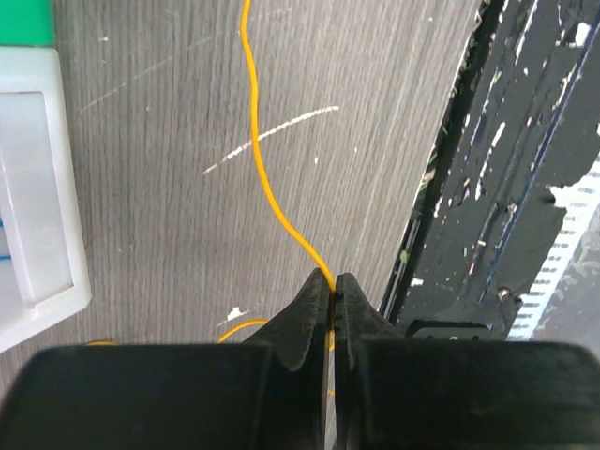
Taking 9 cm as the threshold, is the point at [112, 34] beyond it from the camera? Yes.
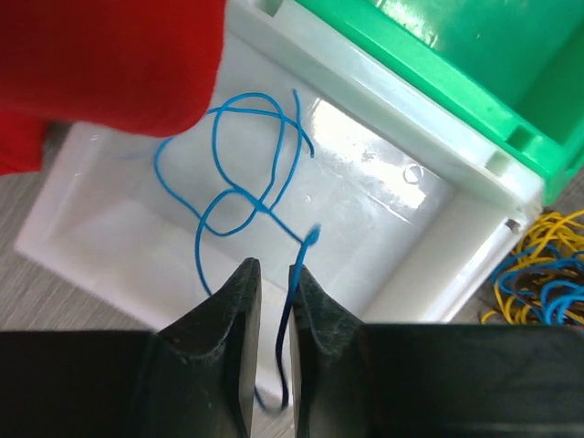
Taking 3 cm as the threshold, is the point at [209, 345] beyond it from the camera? Yes.
